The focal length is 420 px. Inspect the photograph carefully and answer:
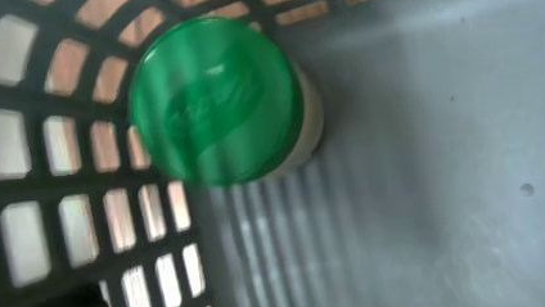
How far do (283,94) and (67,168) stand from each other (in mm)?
88

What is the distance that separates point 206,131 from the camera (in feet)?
0.535

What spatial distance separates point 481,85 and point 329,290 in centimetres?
14.1

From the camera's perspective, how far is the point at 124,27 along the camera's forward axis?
182mm

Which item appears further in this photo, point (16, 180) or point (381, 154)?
point (381, 154)

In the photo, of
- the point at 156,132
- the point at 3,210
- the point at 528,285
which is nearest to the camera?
the point at 3,210

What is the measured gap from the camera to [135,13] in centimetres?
17.9

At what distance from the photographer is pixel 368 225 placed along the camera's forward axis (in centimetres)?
22.9

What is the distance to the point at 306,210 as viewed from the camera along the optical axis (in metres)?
0.239

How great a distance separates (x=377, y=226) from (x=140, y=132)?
133mm

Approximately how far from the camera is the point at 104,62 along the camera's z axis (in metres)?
0.198

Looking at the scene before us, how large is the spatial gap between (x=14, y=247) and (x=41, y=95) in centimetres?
5.5

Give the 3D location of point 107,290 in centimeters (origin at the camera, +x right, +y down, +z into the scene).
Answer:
(-6.5, 5.5, 17.3)

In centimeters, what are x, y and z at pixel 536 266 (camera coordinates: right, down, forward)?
(13.9, 6.0, 20.5)

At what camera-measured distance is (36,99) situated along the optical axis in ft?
0.524

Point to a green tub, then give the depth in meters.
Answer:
[214,102], 0.162 meters

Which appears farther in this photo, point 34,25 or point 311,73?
point 311,73

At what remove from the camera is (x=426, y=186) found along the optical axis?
0.221 metres
